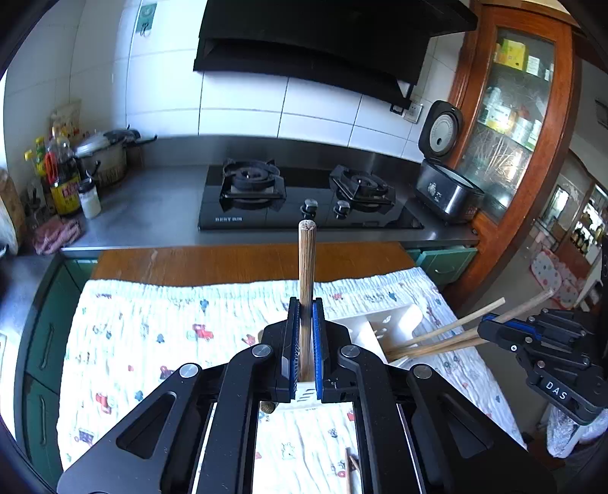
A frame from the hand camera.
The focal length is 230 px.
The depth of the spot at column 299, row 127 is 35 in.
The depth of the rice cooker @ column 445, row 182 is 32 in.
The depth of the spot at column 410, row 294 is 19 in.
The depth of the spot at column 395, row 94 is 32 in.
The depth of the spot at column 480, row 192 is 31 in.
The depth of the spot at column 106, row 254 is 15 in.
